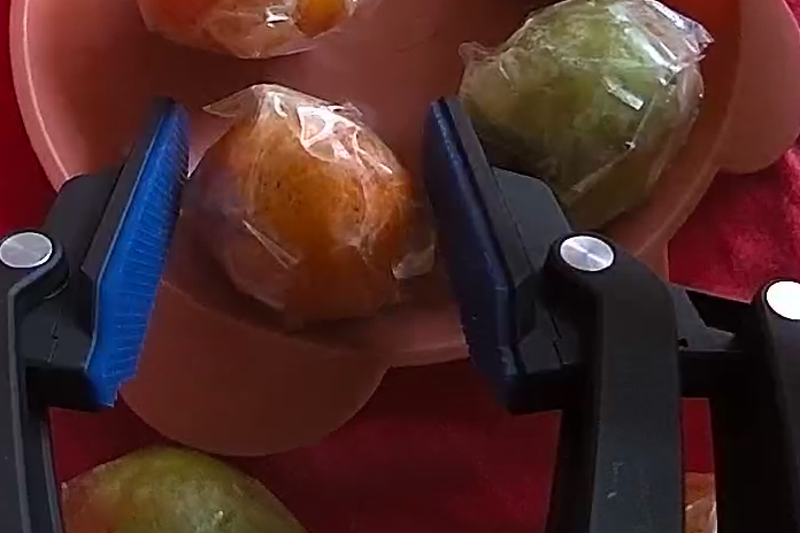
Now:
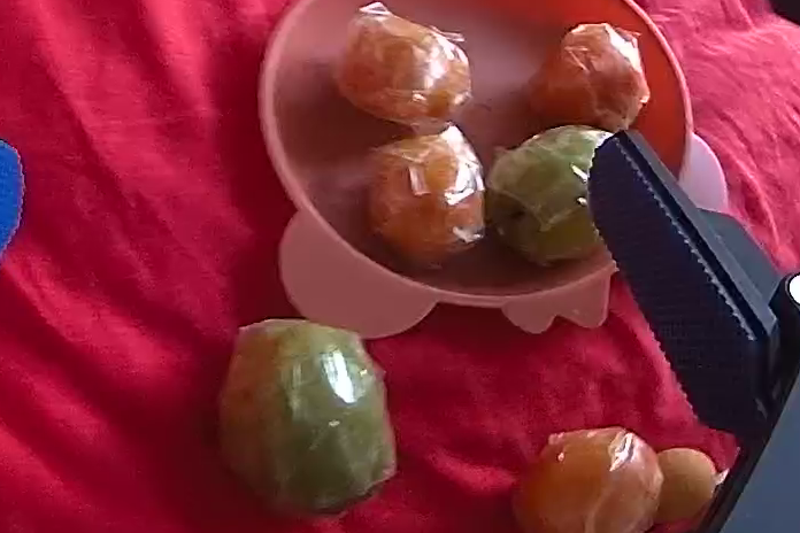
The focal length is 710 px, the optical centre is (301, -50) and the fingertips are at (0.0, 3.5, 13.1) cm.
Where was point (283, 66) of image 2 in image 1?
out of view
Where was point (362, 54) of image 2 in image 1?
out of view
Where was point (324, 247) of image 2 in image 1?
[169, 309]
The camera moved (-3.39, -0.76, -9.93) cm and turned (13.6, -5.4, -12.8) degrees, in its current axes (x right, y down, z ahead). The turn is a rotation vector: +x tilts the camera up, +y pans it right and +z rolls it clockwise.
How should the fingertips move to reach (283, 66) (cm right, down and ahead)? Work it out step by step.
In image 1: out of view, so can't triangulate
Depth ≈ 22.3 cm
Right of the camera = (x - centre x) * depth / focal length = (283 - 301) * 22.3 / 710 = -0.6 cm
Down from the camera = (y - centre y) * depth / focal length = (66 - (-50)) * 22.3 / 710 = 3.6 cm
Offset = (right, down, depth) - fingertips = (-0.6, 3.6, 22.3) - (0.0, 3.5, 13.1) = (-0.6, 0.1, 9.2) cm
Would the fingertips close on that exact spot? no
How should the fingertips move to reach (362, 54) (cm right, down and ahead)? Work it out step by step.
In image 1: out of view, so can't triangulate
Depth ≈ 21.6 cm
Right of the camera = (x - centre x) * depth / focal length = (362 - 301) * 21.6 / 710 = 1.9 cm
Down from the camera = (y - centre y) * depth / focal length = (54 - (-50)) * 21.6 / 710 = 3.2 cm
Offset = (right, down, depth) - fingertips = (1.9, 3.2, 21.6) - (0.0, 3.5, 13.1) = (1.9, -0.3, 8.5) cm
Would the fingertips close on that exact spot? no
